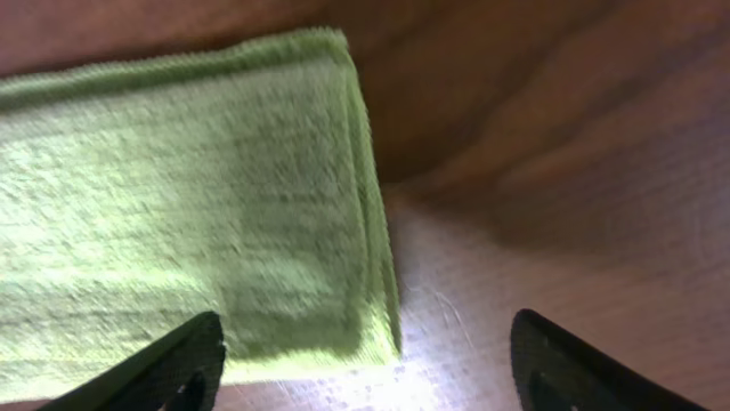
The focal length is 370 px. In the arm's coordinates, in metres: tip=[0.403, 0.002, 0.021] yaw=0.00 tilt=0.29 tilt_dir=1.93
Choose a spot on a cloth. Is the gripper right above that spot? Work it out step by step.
Cloth: at (191, 201)
Going straight down, the gripper lands at: (371, 292)
Error right in the picture ≈ -0.056 m
Error up in the picture ≈ 0.031 m
Picture right, in the arm's axes = (cos(yaw), sin(yaw)) = (cos(0.00), sin(0.00)) = (1.000, 0.000)
Picture up, in the arm's axes = (-sin(yaw), cos(yaw)) = (0.000, 1.000)
Move = error right * picture right + error up * picture up = -0.056 * (1.000, 0.000) + 0.031 * (0.000, 1.000) = (-0.056, 0.031) m
Target = tip + move = (0.403, 0.002) + (-0.056, 0.031) = (0.347, 0.033) m
Length of the move = sqrt((-0.056)^2 + 0.031^2) = 0.064 m
Lined up (within 0.02 m)? 0.064 >= 0.02, so no
